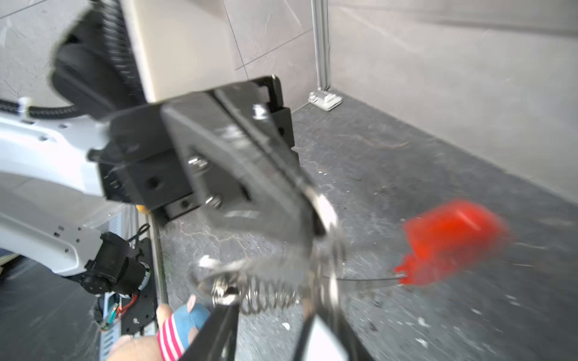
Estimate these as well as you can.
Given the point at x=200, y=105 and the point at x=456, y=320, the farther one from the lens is the point at x=456, y=320.
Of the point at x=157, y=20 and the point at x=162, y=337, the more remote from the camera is the point at x=162, y=337.
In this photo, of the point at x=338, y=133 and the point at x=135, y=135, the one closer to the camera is the point at x=135, y=135.
